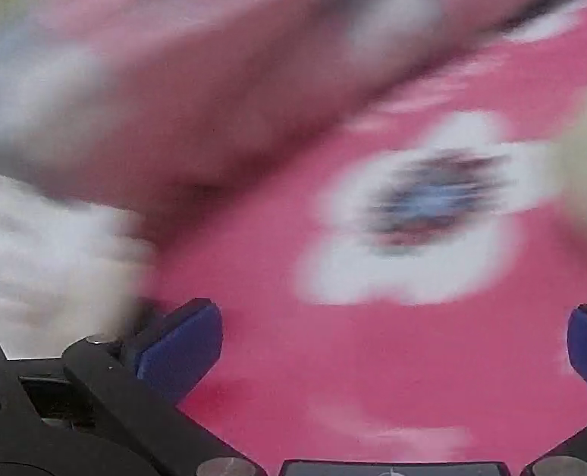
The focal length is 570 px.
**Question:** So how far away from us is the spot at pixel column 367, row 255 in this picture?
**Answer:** roughly 487 mm

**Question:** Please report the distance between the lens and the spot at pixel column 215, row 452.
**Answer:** roughly 71 mm

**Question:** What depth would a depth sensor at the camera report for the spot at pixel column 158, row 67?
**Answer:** roughly 541 mm

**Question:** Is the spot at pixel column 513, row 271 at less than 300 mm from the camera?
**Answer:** nope

